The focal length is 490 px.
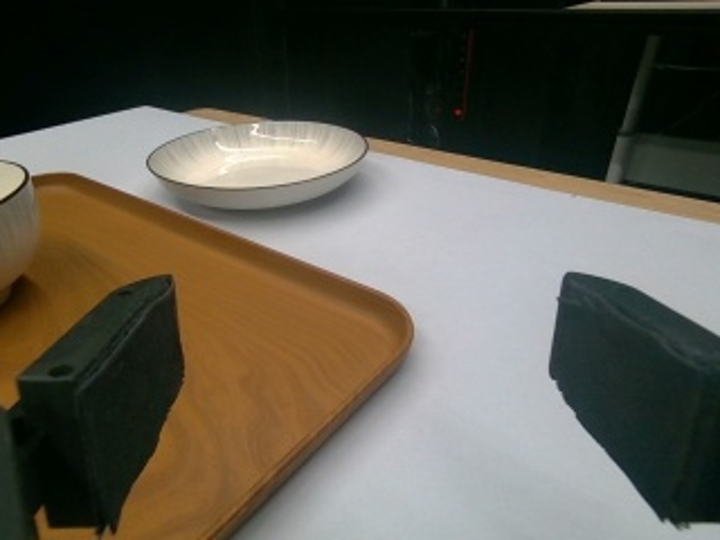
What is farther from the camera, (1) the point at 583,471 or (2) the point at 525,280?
(2) the point at 525,280

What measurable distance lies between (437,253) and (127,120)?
1.606 ft

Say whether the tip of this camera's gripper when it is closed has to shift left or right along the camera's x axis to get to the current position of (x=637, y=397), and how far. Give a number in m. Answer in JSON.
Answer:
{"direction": "right", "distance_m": 0.041}

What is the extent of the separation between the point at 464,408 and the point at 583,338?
0.400 ft

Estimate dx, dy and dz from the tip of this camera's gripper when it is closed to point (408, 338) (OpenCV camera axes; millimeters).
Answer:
(21, 24, 106)

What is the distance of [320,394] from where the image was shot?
0.20m

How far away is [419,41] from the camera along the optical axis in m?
1.84

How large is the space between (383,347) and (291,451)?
0.08 m

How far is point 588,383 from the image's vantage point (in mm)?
89

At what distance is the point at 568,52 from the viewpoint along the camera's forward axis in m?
1.62

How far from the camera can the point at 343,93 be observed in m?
1.85

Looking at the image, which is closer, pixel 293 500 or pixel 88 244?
pixel 293 500

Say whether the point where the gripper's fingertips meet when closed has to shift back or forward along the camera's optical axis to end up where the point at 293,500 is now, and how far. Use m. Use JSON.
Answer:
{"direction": "forward", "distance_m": 0.052}

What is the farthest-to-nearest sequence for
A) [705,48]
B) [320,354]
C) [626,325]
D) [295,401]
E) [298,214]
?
[705,48], [298,214], [320,354], [295,401], [626,325]

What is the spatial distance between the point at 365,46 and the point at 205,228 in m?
1.69

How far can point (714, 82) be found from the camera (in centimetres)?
156.3

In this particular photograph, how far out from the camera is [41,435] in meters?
0.06

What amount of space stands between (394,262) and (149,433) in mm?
233

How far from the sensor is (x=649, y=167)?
1.53m

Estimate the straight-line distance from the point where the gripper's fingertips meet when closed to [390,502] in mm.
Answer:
90

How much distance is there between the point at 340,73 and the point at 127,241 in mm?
1654

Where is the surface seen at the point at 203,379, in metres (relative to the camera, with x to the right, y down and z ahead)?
(-0.068, 0.048, 0.208)

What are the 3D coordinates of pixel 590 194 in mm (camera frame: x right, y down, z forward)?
(200, -66, 441)

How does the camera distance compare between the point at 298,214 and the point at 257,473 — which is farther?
the point at 298,214

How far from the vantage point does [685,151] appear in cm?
145.5

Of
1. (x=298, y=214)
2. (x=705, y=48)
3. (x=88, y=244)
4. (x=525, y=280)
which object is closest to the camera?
(x=525, y=280)

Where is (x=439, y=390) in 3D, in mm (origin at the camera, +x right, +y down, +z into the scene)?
(34, 51, 212)
